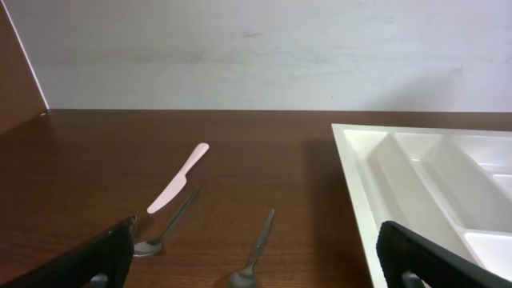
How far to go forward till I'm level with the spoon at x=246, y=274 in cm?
10.4 cm
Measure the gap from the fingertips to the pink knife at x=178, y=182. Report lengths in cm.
30.8 cm
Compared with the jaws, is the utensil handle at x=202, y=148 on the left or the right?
left
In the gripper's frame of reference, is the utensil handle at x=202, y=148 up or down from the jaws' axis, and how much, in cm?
down 13.5 cm
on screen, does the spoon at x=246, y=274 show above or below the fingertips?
below
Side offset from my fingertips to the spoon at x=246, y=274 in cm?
left 1.1 cm
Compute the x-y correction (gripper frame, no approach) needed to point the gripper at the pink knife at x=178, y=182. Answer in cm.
left 11.5 cm, down 14.5 cm
